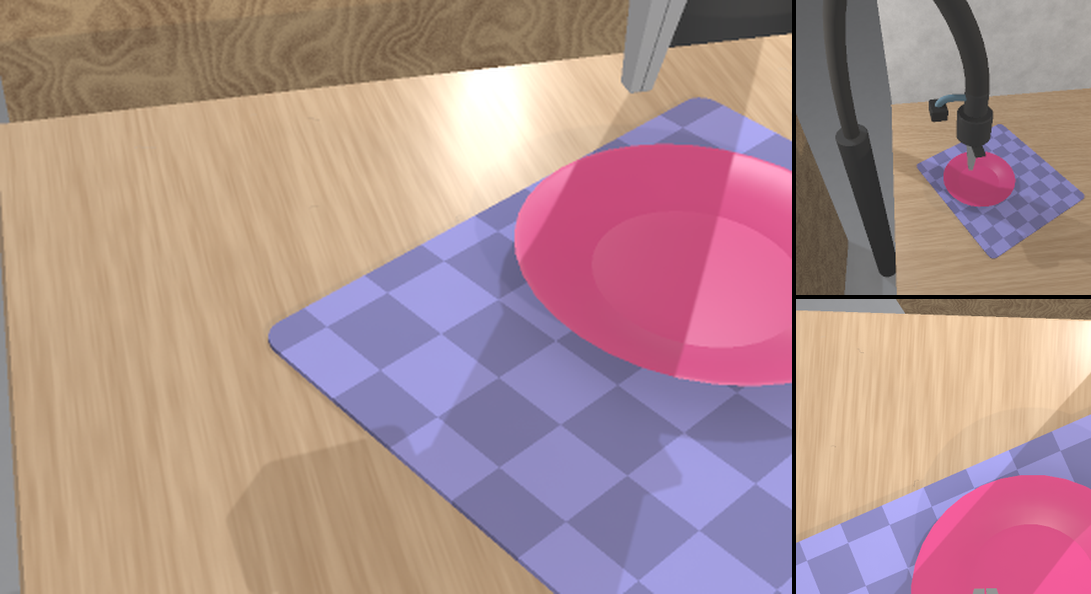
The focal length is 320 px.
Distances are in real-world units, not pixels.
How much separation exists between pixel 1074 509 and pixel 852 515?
17.3 centimetres

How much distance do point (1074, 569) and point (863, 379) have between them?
0.729 ft

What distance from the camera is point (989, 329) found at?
10.11 inches

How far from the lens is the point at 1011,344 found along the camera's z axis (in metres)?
0.254

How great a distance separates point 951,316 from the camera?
262mm

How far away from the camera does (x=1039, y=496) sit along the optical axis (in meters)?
0.231

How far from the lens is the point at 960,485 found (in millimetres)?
254

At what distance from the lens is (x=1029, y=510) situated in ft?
0.775

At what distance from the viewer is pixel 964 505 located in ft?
0.775

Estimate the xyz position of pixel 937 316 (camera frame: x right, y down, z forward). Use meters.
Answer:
(-0.005, -0.105, 0.264)

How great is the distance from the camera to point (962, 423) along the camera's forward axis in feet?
0.847

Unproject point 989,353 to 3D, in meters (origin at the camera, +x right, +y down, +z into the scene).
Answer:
(0.037, -0.074, 0.256)

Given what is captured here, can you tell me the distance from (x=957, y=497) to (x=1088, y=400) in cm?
12.7

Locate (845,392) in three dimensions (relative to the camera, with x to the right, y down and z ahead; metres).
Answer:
(-0.079, -0.044, 0.275)

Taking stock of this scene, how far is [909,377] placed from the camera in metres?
0.266
